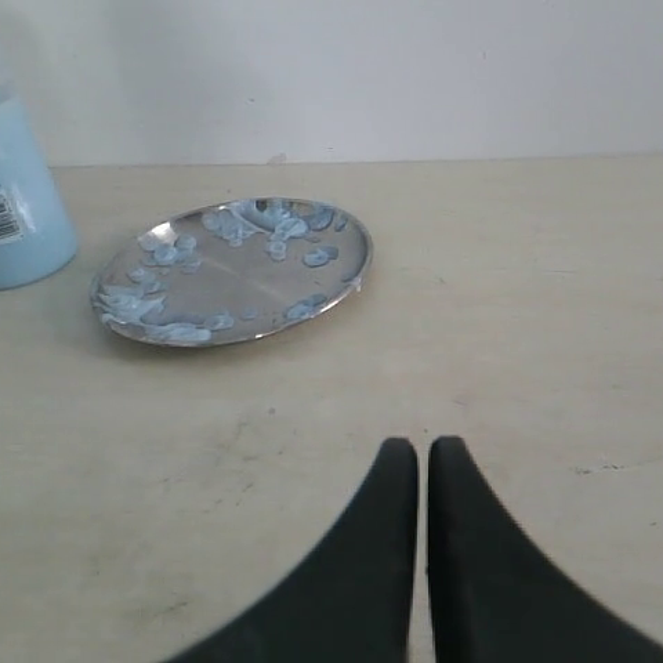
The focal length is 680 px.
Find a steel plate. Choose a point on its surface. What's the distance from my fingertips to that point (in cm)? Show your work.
Where the fingertips would meet: pixel (427, 482), depth ≈ 12.0 cm
Steel plate: pixel (234, 271), depth ≈ 51.3 cm
Ahead = object depth - fingertip depth = 51.3 - 12.0 = 39.3 cm
Right of the fingertips ≈ -14.7 cm
Down from the fingertips ≈ -5.5 cm
Distance = sqrt(ahead^2 + right^2 + down^2) = sqrt(39.3^2 + (-14.7)^2 + (-5.5)^2) = 42.3 cm
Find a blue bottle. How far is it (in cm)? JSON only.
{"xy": [21, 207], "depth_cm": 49.4}
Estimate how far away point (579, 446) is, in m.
0.35
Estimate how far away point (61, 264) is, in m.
0.54
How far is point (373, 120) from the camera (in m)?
0.65
